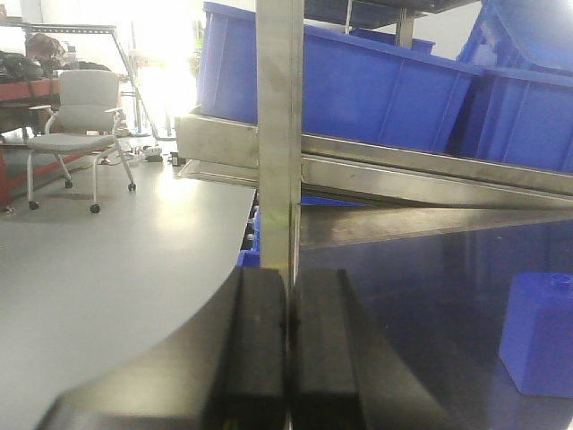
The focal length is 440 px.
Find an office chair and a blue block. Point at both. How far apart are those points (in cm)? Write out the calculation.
Office chair: pixel (81, 124), depth ~ 271.7 cm
Blue block: pixel (543, 335), depth ~ 28.2 cm
Difference across the image ~ 145.1 cm
Depth difference = 271.7 - 28.2 = 243.5 cm
Distance = sqrt(difference across the image**2 + depth difference**2) = sqrt(145.1**2 + 243.5**2) = 283.5 cm
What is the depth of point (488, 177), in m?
0.69
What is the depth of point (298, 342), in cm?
8.5
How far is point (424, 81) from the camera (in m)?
0.73
